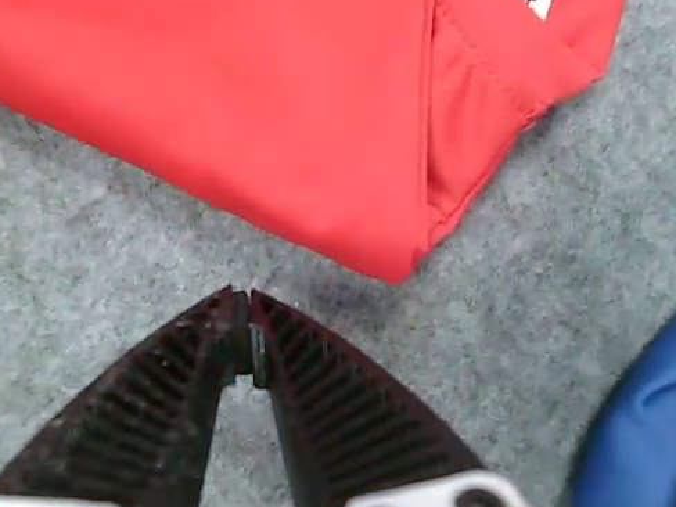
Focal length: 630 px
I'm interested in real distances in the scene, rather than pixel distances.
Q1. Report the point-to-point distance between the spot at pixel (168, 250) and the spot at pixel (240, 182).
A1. Around 1.3 inches.

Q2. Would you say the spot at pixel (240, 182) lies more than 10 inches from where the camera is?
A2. Nope.

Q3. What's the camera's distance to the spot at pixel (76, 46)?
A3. Around 4.9 inches.

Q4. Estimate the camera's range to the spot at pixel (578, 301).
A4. Around 7.5 inches.

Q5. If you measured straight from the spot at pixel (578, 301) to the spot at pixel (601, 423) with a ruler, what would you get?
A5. Around 1.3 inches.

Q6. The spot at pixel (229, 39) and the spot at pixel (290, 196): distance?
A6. Around 1.5 inches.

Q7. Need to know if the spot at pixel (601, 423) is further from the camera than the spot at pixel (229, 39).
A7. Yep.

